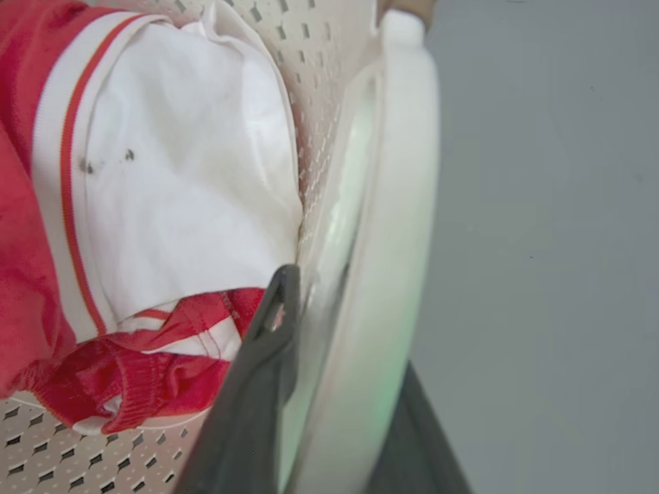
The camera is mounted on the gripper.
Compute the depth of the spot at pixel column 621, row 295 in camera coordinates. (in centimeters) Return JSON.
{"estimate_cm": 42.1}

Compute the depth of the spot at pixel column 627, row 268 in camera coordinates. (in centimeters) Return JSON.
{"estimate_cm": 42.3}

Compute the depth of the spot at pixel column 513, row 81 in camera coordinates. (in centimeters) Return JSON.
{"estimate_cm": 41.7}

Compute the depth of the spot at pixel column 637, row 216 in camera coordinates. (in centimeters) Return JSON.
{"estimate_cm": 42.4}

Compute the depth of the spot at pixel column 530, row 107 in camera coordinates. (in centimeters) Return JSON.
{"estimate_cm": 41.8}

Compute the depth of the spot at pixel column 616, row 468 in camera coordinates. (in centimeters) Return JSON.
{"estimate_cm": 38.3}

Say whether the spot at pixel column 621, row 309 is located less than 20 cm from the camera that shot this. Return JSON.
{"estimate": false}

